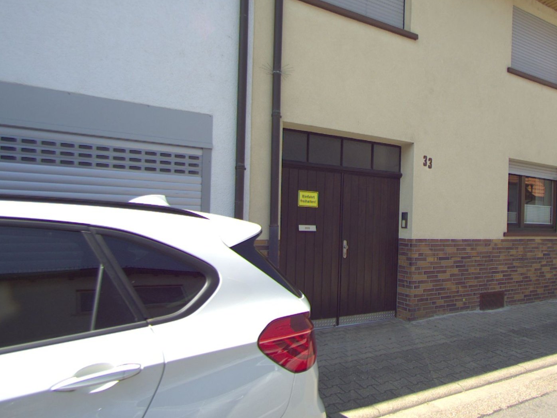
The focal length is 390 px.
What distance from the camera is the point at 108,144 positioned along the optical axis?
4041 mm

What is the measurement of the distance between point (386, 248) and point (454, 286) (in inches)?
51.5

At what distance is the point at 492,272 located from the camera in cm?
649

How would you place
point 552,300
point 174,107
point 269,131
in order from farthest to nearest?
1. point 552,300
2. point 269,131
3. point 174,107

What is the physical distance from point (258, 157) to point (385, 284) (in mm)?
2760

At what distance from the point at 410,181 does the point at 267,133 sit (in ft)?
7.60

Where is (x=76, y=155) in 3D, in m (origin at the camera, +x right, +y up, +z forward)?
(-1.86, 0.47, 3.93)

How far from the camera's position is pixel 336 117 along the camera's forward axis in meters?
5.11

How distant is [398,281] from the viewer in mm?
5774

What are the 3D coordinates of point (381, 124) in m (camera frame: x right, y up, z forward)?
(1.46, 1.15, 5.46)

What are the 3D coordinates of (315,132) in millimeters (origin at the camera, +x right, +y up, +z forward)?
(502, 985, 5262)

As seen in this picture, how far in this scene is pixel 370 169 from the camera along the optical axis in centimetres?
670

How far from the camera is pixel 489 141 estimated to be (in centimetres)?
640

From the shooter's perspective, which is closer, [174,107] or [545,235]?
[174,107]

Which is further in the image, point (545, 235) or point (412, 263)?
point (545, 235)

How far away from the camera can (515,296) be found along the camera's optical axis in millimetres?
6788

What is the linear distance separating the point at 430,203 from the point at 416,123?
1.19 m

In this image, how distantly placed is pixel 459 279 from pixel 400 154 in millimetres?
2198

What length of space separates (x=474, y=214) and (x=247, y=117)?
13.7 ft

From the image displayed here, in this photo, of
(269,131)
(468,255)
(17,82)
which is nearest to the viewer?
(17,82)

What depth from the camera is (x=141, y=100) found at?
413 cm

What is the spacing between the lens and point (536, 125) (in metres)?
7.02
